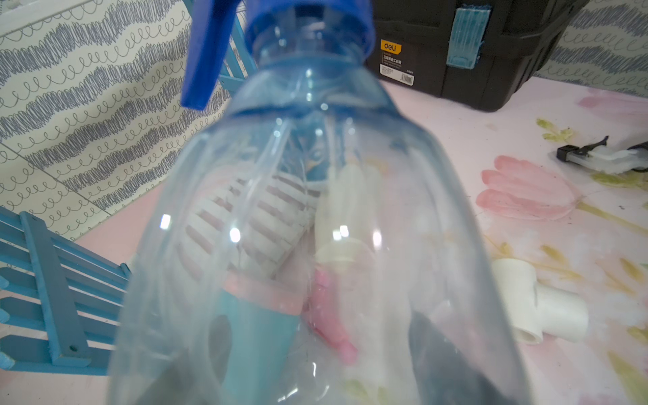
point column 522, row 370 depth from viewpoint: 195 mm.
depth reading for point column 542, row 304: 191 mm.
farther of point column 521, row 297 and point column 501, row 121: Point column 501, row 121.
estimated depth of point column 581, row 273: 228 mm.
point column 579, row 95 depth value: 366 mm.
3D distance between point column 521, row 297 and point column 522, row 370: 57 mm.
